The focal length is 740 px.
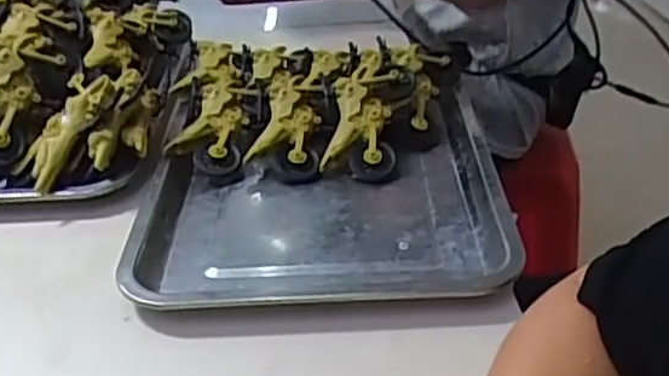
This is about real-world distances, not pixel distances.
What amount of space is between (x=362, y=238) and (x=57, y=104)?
0.277 meters

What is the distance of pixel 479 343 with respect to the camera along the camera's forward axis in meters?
0.437

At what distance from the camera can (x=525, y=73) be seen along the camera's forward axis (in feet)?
3.531

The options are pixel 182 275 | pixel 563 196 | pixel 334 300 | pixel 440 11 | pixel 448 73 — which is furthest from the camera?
pixel 563 196

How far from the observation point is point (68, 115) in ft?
1.951

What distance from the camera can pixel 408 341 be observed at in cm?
44.2

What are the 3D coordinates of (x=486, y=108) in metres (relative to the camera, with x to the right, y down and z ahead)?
(0.221, -0.113, 1.084)

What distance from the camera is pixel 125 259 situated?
0.495m

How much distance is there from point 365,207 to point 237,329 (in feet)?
0.533

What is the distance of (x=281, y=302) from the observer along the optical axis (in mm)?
452

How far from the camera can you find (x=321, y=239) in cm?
53.4

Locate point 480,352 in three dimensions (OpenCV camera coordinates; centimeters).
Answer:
(8.8, 9.8, 43.2)

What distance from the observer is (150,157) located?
606 mm

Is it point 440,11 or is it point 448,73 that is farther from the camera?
point 440,11

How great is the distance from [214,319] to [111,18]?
40.3cm

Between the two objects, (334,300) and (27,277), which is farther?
(27,277)

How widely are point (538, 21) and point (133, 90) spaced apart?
0.620 m

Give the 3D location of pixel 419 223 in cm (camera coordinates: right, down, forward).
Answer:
(6.3, 2.7, 55.0)

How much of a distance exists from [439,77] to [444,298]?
304 mm

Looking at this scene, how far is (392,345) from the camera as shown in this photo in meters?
0.441

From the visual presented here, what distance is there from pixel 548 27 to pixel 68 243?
2.472 feet

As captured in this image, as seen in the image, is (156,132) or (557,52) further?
(557,52)

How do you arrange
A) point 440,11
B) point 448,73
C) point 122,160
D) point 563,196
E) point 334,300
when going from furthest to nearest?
point 563,196
point 440,11
point 448,73
point 122,160
point 334,300
